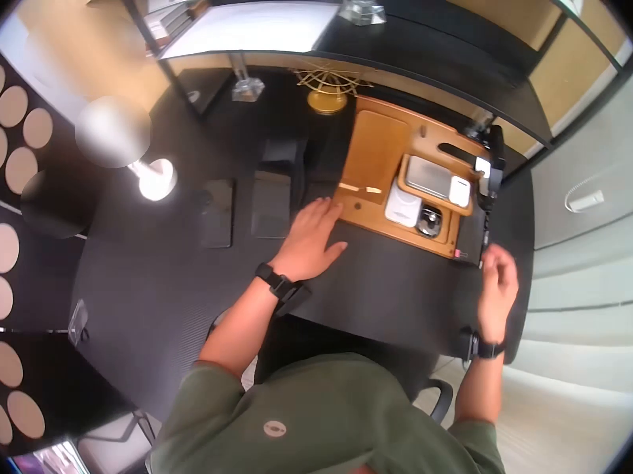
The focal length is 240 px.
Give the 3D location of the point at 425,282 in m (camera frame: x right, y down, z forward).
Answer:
(0.223, 0.093, 0.459)

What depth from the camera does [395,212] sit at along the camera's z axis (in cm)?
45.6

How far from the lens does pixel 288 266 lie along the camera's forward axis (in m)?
0.39

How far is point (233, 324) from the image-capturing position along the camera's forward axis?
1.158 feet

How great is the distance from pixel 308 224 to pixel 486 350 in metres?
0.39

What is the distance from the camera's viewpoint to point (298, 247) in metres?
0.40

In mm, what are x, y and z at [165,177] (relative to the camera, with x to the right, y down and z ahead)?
(-357, -141, 486)

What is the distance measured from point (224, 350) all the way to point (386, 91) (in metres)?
0.71

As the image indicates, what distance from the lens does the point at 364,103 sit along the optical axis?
1.133 ft

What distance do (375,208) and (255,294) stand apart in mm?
272

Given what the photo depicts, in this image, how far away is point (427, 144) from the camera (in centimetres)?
38.5

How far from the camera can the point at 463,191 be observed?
394 mm

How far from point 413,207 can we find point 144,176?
623 millimetres

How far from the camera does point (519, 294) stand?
1.368 feet

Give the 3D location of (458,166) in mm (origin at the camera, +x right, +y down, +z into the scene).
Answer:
(271, -134, 395)

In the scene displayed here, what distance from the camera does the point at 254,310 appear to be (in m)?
0.36
